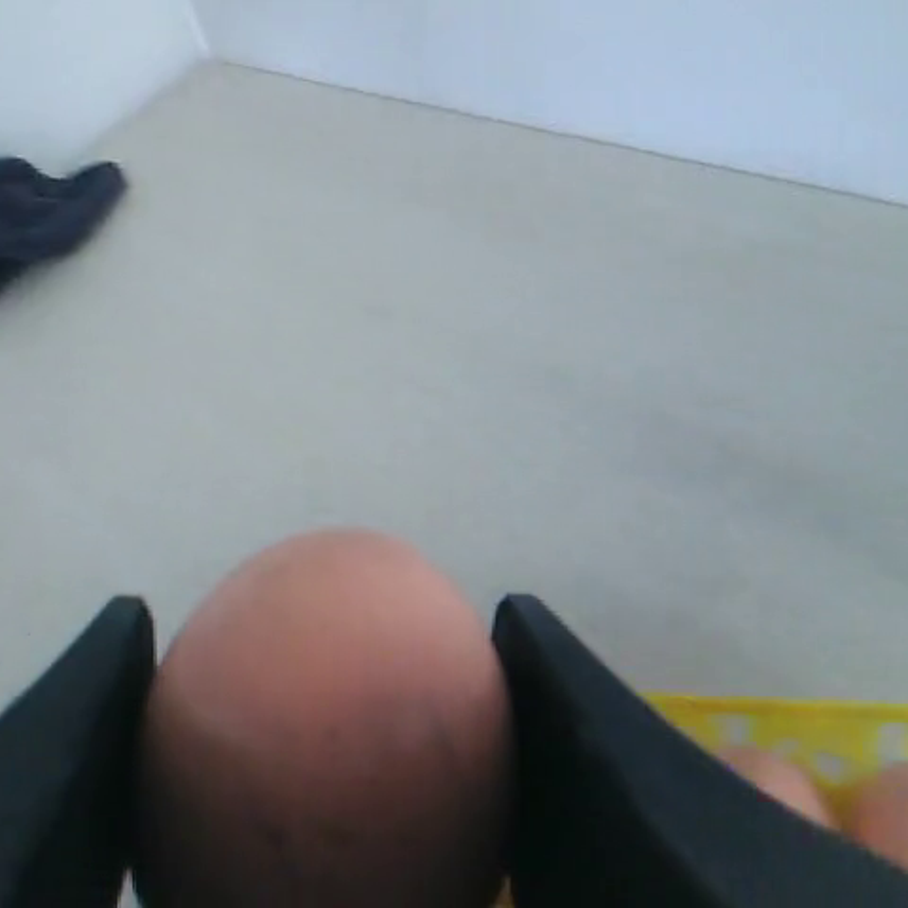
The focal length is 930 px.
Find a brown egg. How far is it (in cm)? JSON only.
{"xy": [326, 748], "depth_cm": 9.3}
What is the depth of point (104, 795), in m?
0.096
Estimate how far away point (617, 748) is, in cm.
8.2
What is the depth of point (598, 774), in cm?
7.9
